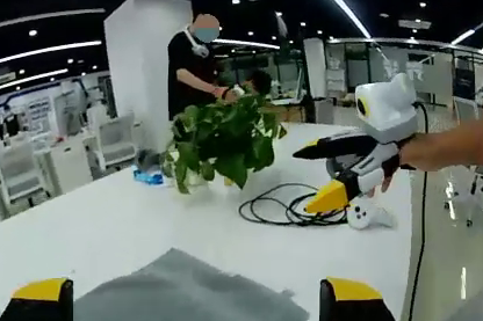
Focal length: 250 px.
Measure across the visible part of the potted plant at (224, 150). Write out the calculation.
Physical size ≈ 22.7 cm
Endpoints: (220, 102), (227, 178)
Size in pixels = √((227 - 220)² + (178 - 102)²) = 76 px
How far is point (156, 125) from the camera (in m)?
3.357
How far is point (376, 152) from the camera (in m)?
0.234
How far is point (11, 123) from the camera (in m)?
4.256
